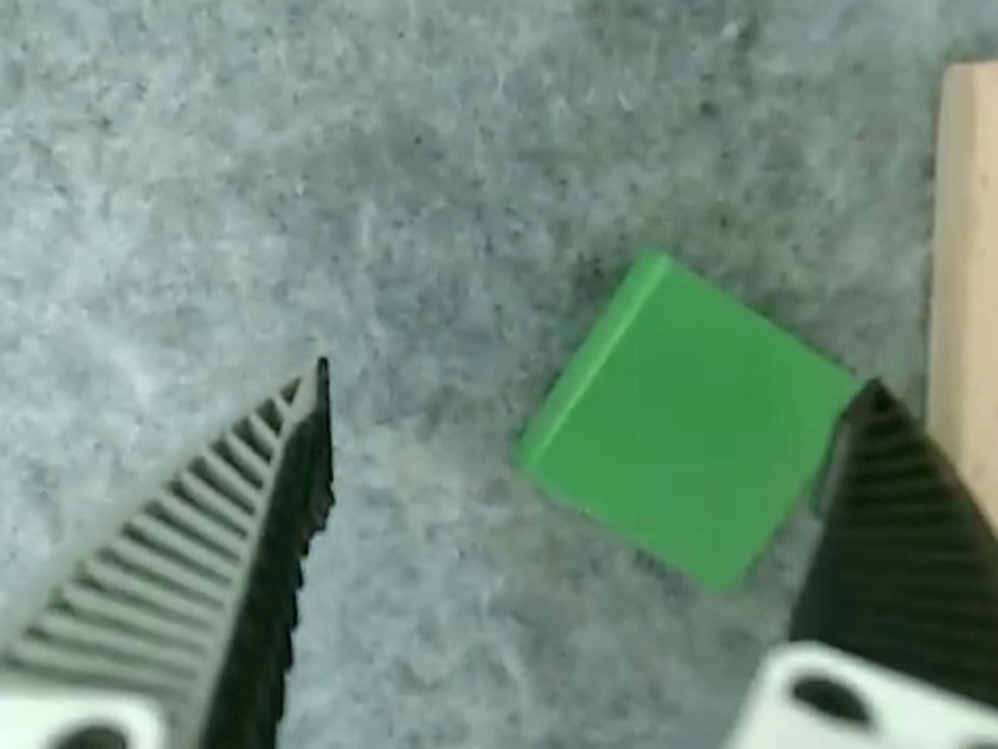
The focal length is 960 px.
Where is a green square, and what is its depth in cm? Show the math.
Location: (684, 425)
Edge pixels: (576, 353), (796, 495)
Span in pixels = sqrt((796 - 576)**2 + (495 - 353)**2) = 262 px
Actual span ~ 3.3 cm
Distance = focal length * actual span / span in pixels = 960 * 3.3 / 262 = 12.1 cm
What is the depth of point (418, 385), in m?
0.125
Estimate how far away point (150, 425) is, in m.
0.124
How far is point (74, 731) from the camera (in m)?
0.071
